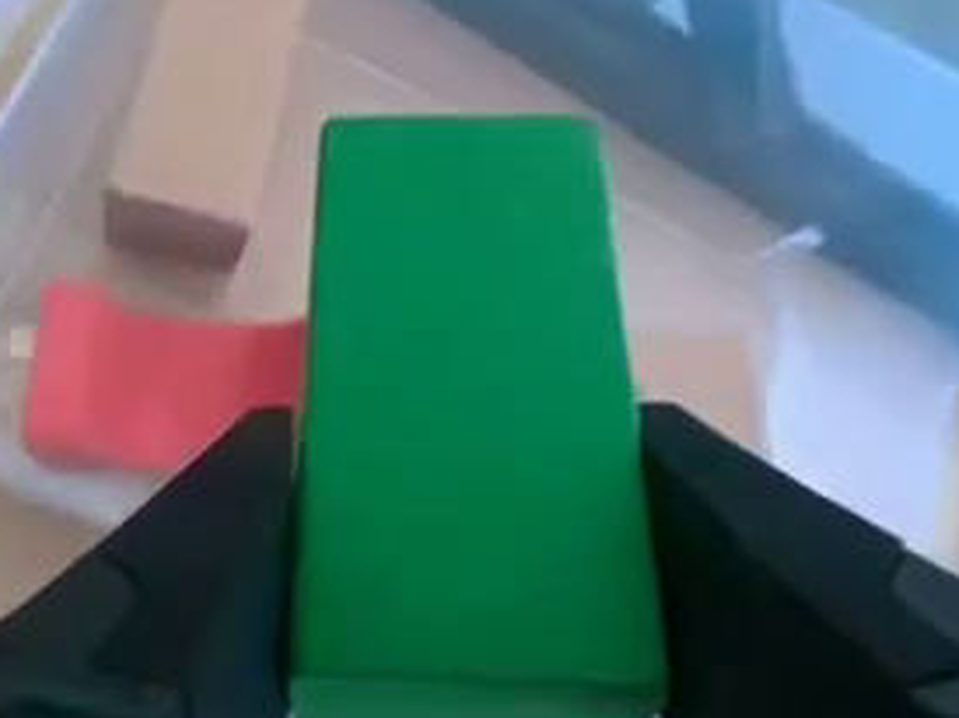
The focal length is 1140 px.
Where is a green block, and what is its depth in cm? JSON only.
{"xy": [474, 583], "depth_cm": 9.1}
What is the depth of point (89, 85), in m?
0.256
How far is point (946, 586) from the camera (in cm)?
7.1
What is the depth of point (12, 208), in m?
0.244
